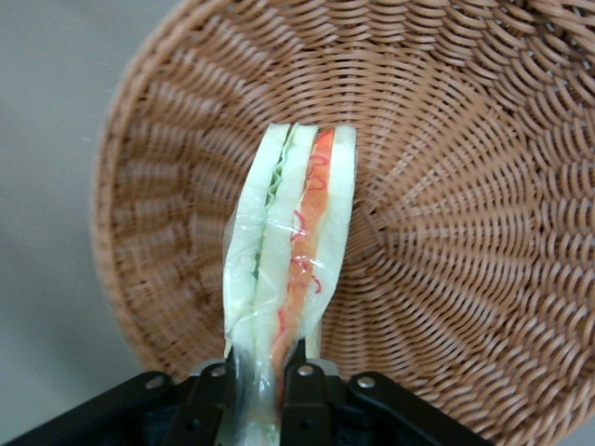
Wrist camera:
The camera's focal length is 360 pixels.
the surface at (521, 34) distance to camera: 16.3 cm
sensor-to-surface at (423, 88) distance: 20.0 cm
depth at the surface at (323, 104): 21.2 cm
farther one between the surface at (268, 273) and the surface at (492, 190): the surface at (492, 190)
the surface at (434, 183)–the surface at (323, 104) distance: 7.9 cm
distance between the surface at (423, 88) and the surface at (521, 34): 5.0 cm
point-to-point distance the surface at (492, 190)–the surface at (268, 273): 13.8 cm
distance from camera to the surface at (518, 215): 20.3 cm
